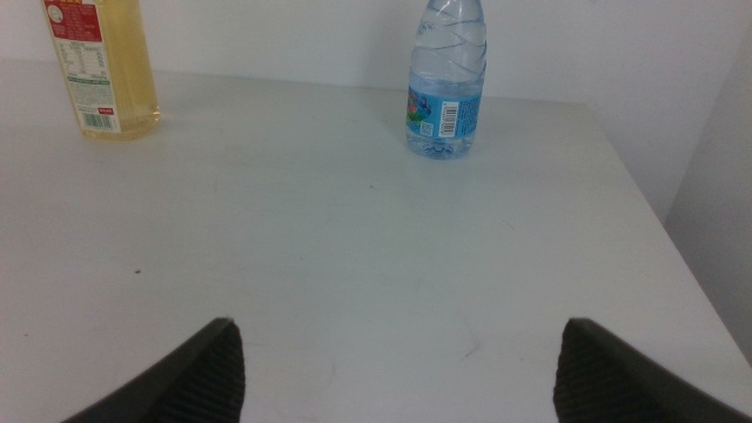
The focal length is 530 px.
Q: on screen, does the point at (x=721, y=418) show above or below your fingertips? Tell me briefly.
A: In the photo, the point at (x=721, y=418) is below the fingertips.
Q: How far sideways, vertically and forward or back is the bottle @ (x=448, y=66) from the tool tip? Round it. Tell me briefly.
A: Estimate: 2 inches right, 1 inch up and 14 inches forward.
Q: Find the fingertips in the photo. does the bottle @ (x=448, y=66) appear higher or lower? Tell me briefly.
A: In the photo, the bottle @ (x=448, y=66) appears higher than the fingertips.
